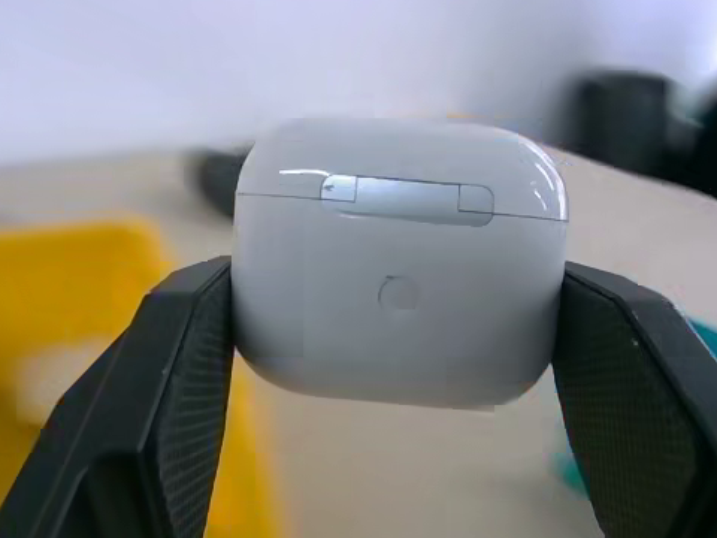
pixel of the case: (x=401, y=260)
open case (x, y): Not in view
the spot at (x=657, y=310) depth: 8 centimeters
